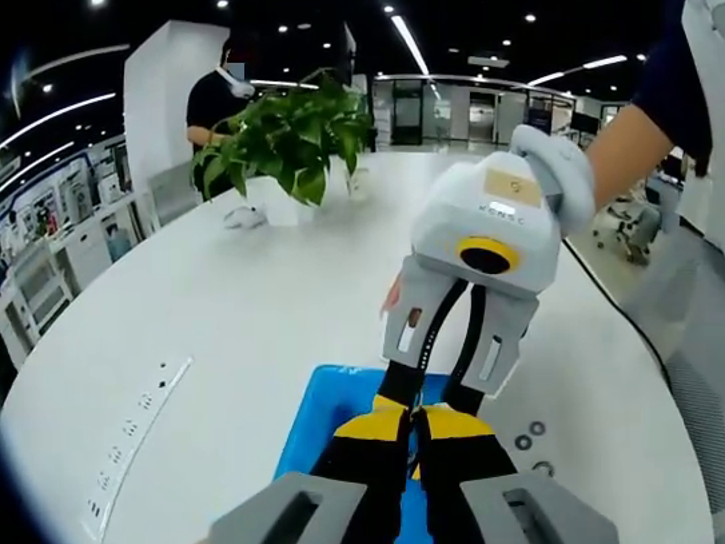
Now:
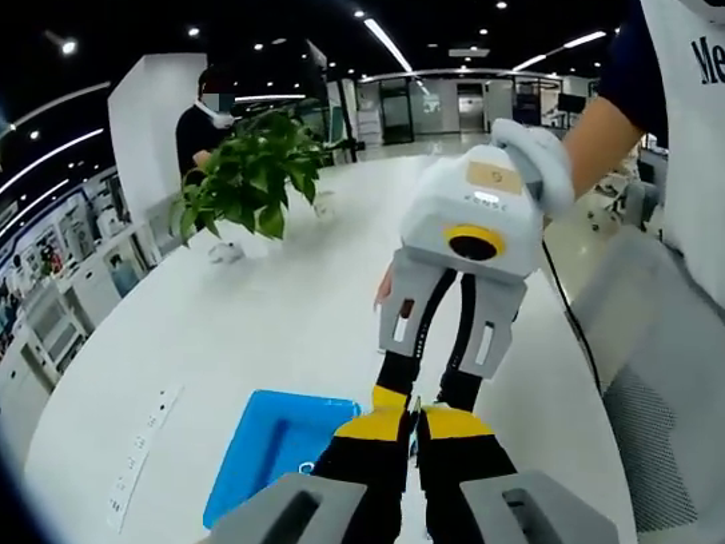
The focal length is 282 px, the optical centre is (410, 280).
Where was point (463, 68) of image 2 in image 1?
[480, 77]
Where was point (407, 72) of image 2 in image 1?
[424, 75]
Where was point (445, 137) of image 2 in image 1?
[452, 143]
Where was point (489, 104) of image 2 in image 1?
[499, 116]
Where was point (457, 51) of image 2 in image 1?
[476, 59]
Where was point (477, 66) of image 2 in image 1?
[493, 76]
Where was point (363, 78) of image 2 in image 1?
[379, 75]
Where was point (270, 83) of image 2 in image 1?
[286, 69]
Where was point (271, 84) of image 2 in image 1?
[287, 71]
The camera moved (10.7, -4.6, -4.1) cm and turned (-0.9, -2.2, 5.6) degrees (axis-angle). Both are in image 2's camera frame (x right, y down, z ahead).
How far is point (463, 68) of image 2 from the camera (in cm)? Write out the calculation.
Match in image 1: (480, 77)
Lens distortion: too large to triangulate
Depth ≈ 484.3 cm
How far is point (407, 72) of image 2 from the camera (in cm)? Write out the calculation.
Match in image 1: (424, 75)
Lens distortion: too large to triangulate
Depth ≈ 507.4 cm
